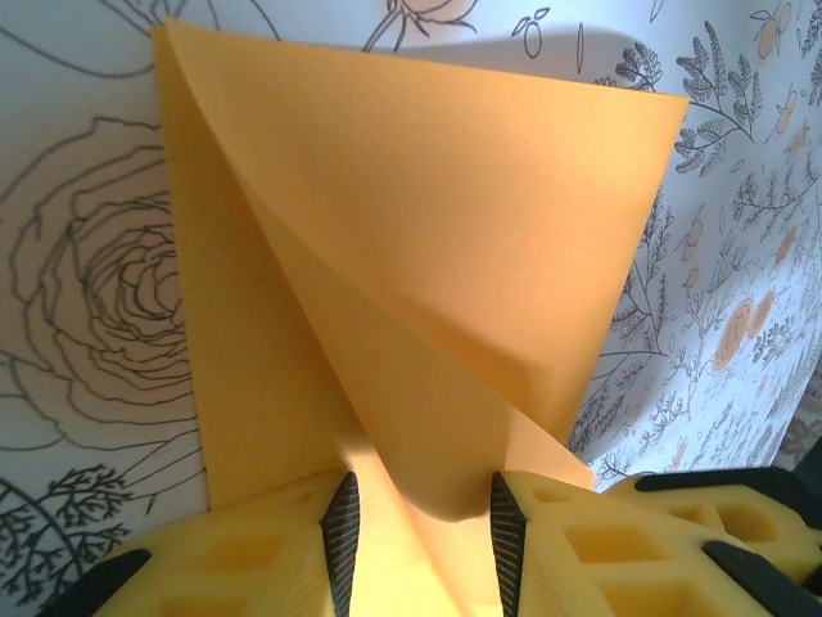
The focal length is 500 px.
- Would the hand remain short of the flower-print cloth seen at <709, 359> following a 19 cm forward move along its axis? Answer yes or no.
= no
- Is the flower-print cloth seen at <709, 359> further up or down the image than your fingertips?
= up
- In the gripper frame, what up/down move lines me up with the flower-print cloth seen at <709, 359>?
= down by 4.9 cm
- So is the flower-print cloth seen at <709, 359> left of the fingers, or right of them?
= right
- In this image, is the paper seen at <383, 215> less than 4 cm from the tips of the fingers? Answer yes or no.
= no
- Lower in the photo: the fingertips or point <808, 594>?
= point <808, 594>
